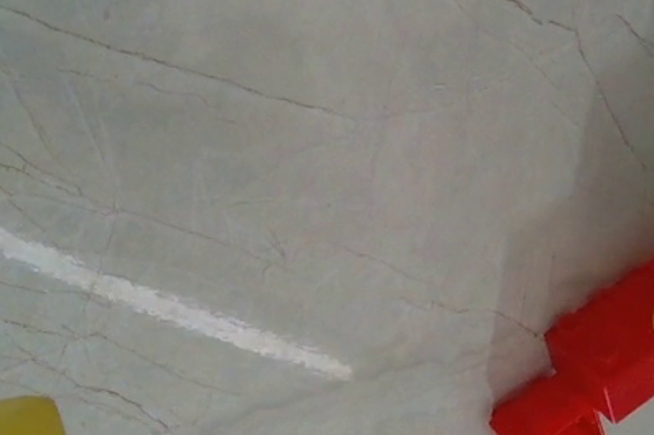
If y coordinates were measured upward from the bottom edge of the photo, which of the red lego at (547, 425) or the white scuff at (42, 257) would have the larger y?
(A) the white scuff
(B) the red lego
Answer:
A
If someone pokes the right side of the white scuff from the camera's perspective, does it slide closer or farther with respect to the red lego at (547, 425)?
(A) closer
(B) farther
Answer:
B
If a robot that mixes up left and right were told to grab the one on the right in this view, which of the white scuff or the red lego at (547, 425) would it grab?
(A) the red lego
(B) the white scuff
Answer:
B
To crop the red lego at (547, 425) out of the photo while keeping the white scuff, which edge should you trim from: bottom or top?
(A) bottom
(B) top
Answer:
A
